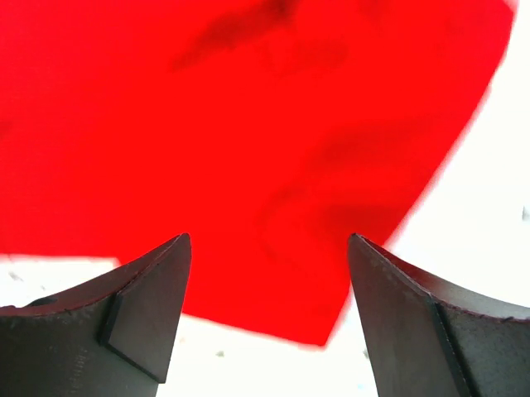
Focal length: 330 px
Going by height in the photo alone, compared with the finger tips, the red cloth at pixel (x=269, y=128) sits higher.
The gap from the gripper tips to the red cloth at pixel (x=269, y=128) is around 3.7 in.
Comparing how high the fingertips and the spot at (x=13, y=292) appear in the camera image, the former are higher.
